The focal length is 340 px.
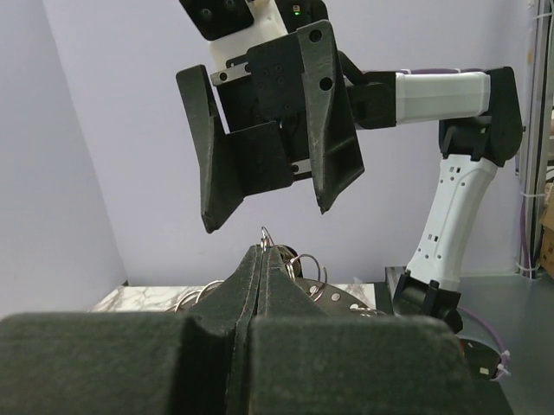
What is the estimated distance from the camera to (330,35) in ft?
0.678

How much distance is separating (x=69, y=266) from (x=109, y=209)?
19.3 cm

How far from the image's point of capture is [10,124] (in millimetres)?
689

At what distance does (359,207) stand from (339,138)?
60.1 centimetres

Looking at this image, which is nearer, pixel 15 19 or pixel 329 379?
pixel 329 379

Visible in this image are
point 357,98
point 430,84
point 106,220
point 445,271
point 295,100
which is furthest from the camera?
point 106,220

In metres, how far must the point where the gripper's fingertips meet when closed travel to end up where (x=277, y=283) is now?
0.049

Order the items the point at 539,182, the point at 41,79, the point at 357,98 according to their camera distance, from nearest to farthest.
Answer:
1. the point at 357,98
2. the point at 539,182
3. the point at 41,79

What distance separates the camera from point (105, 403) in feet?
0.094

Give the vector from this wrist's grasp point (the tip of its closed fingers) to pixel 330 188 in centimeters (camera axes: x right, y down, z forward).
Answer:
(3.3, -3.1, 2.9)

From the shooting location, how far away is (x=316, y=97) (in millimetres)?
202

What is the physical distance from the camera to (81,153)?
0.866 m

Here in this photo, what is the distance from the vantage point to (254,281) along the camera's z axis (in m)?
0.101

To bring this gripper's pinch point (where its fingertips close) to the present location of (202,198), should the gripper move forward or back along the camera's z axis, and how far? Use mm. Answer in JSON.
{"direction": "forward", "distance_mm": 43}

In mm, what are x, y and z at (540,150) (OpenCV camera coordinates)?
(514, -121, 660)

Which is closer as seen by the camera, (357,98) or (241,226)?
(357,98)

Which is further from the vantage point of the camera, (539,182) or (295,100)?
(539,182)

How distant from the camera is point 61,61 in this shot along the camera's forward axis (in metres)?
0.813

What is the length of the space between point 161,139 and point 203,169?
70.6cm

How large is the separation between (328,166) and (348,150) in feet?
0.163

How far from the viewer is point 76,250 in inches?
33.06

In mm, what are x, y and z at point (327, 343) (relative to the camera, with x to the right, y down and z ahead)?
(5, 12, 32)

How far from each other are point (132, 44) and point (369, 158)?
60.3cm

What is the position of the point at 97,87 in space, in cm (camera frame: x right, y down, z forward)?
(-44.9, -30.6, 82.8)

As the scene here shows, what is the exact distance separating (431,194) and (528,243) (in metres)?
0.221

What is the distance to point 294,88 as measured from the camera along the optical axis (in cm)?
23.3

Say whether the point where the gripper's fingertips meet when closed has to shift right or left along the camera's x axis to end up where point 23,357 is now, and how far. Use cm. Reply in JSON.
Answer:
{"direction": "left", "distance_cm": 1.7}
